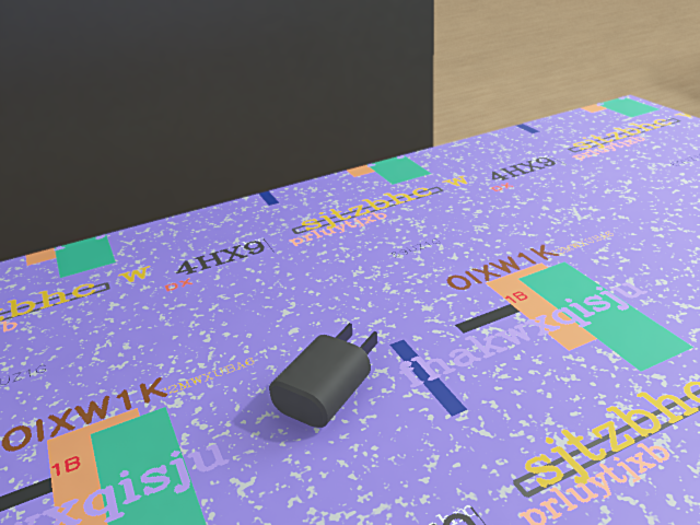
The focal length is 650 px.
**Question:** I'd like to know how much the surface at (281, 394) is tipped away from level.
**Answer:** 90 deg

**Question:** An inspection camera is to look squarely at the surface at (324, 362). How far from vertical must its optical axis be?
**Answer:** 0 deg

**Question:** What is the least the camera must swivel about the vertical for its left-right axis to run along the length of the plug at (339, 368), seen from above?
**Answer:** 58 deg

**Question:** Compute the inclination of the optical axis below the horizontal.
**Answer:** 32 deg

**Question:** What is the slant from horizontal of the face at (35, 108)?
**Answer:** 90 deg

